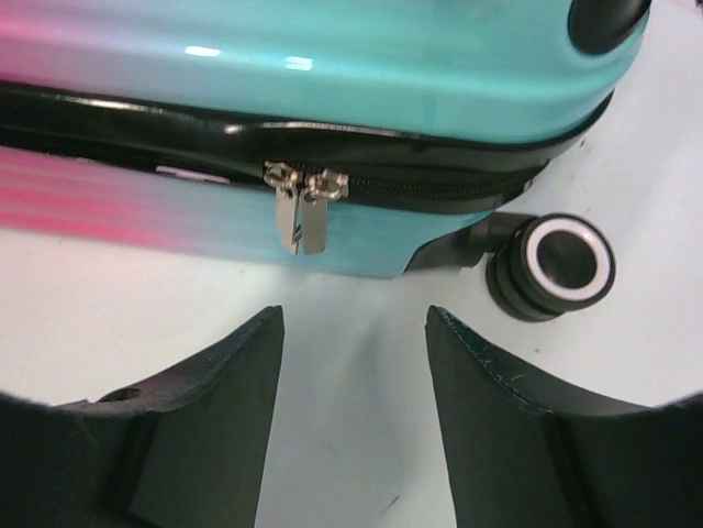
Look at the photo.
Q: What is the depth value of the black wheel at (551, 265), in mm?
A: 234 mm.
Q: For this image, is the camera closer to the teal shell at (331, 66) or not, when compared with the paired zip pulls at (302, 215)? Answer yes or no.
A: Yes.
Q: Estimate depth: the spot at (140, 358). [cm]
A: Around 23.1 cm.
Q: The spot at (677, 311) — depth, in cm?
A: About 27.9 cm.
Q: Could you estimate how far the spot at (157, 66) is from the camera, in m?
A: Its depth is about 0.119 m.
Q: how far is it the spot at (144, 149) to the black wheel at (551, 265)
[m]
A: My estimate is 0.204 m.
